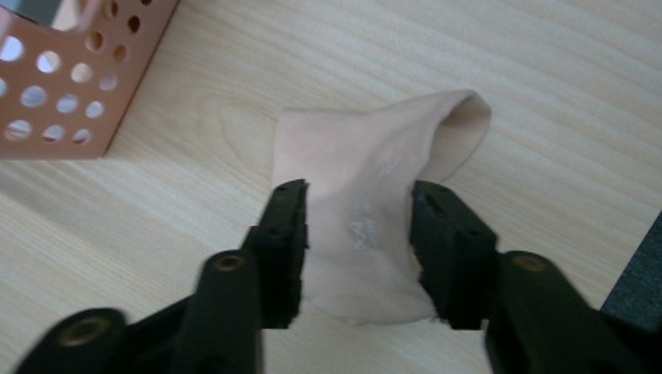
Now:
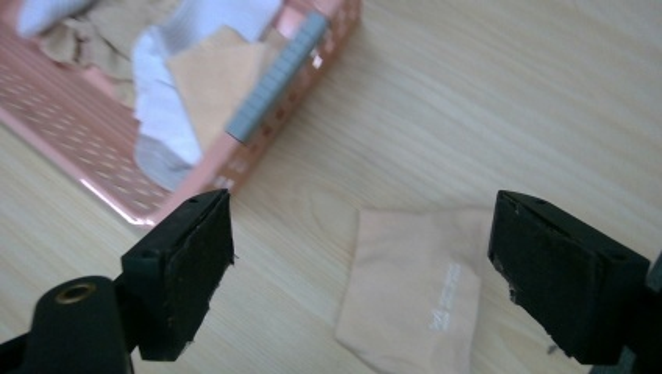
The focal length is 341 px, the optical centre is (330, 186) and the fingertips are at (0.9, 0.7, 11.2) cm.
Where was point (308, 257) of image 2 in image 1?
[226, 196]
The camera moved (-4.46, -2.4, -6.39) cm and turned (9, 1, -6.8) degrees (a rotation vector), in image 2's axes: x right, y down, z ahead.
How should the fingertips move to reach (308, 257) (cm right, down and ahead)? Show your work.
In image 1: (226, 196)
Lens distortion: small
Corrected for the turn = (226, 196) rotated by (-9, -1, 6.8) degrees = (214, 237)
Shift in x = 214 − 308 = -94 px
Pixels from centre = 214 − 330 = -116 px
Depth = (focal length × move right − pixels from centre × move ahead) ÷ shift = (341 × (-4.46) − (-116) × (-6.39)) ÷ (-94) = (-1520.86 − 741.24) ÷ (-94) = -2262.1 ÷ (-94) = 24.1 cm
Right of the camera = (x − centre x) × depth ÷ focal length = (308 − 330) × 24.1 ÷ 341 = -1.6 cm
Down from the camera = (y − centre y) × depth ÷ focal length = (257 − 186) × 24.1 ÷ 341 = 5.0 cm
From the fingertips = (right, down, depth) − fingertips = (-1.6, 5.0, 24.1) − (0.9, 0.7, 11.2) = (-2.5, 4.3, 12.9) cm
Would closing now pinch that exact spot? no
